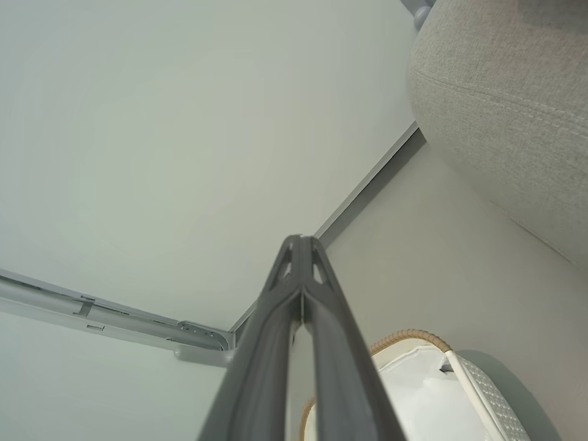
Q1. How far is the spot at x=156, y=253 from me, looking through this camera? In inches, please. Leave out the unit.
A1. 29.9

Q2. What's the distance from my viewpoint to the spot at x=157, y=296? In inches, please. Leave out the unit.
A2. 33.1

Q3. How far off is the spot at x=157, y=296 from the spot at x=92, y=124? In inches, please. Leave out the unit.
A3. 19.2

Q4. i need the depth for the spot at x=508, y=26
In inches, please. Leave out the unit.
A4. 8.6

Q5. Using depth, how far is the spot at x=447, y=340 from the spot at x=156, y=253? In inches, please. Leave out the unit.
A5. 26.4

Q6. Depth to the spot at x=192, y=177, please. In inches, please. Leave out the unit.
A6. 26.2

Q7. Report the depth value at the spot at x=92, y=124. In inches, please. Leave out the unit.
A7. 22.1

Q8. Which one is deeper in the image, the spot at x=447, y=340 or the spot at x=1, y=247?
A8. spot at x=1, y=247

